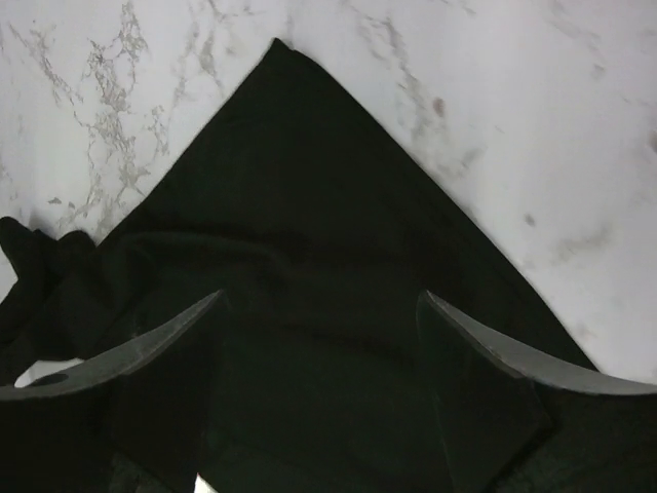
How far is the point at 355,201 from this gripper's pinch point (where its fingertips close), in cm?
15.2

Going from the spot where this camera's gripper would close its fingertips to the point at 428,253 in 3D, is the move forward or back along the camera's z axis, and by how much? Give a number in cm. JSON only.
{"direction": "forward", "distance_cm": 12.6}

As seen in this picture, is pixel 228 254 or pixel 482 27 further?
pixel 228 254

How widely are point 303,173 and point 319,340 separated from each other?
0.126 m

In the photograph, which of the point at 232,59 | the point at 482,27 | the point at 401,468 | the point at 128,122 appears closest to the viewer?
the point at 482,27

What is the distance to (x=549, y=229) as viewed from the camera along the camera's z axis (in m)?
0.253

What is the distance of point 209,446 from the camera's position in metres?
0.326

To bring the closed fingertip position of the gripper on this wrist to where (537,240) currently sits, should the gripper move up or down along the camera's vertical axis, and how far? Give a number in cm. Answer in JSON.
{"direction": "up", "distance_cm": 2.5}

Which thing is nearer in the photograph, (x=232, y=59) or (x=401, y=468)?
(x=401, y=468)

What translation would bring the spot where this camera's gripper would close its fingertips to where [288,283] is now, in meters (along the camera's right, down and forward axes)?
(-0.027, 0.007, 0.156)

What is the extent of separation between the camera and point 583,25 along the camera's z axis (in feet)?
0.788

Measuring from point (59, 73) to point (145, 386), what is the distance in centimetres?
40.4

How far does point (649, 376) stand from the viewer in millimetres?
242

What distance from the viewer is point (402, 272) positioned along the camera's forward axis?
28.1 cm

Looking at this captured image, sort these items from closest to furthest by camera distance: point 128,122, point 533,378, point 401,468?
1. point 533,378
2. point 401,468
3. point 128,122

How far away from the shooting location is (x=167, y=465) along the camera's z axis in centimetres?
9.5

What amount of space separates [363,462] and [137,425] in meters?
0.255

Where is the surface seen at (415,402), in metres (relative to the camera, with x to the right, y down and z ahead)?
(0.063, 0.110, 0.283)

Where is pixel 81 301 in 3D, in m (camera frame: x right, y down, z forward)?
(-0.208, 0.046, 0.338)

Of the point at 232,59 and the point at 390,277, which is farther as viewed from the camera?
the point at 232,59

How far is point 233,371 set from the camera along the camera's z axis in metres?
0.314

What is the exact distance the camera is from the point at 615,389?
62mm

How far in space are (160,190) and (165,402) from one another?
0.281 m

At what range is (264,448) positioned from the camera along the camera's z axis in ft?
1.044

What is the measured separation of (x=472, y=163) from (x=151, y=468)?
0.809 ft

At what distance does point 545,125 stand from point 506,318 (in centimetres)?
12.6

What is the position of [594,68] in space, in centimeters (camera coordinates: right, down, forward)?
(16.2, -10.8, 24.0)
